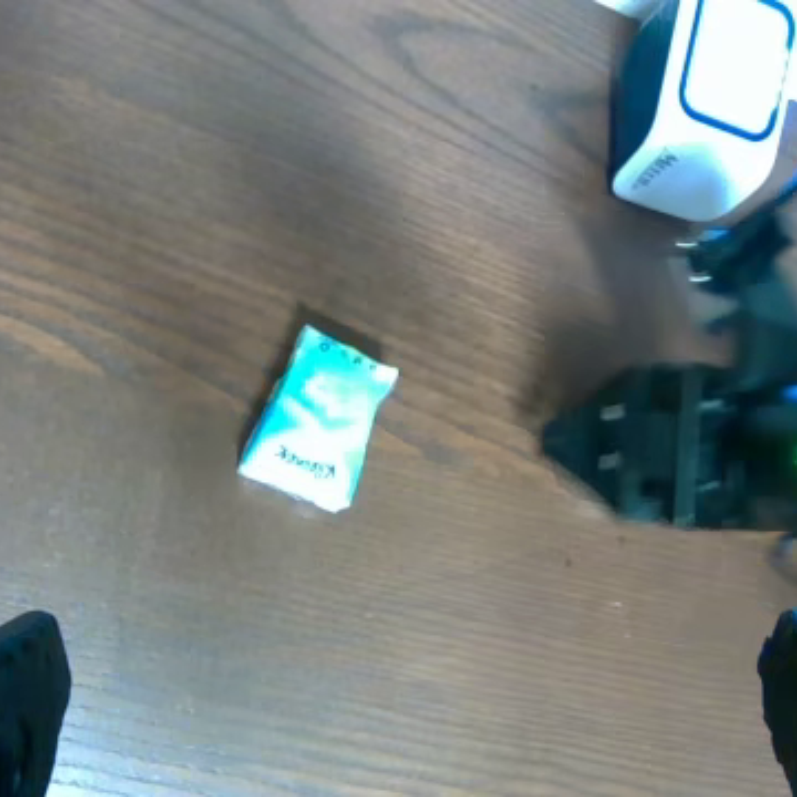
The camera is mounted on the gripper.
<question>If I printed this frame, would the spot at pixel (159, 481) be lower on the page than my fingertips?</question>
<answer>no</answer>
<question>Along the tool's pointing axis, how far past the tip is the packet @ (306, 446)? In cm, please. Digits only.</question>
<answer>21.4</answer>
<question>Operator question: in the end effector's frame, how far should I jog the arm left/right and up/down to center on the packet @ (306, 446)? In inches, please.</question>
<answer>left by 1.8; down by 3.6</answer>
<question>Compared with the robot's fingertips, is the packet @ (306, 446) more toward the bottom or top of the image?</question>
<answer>top</answer>
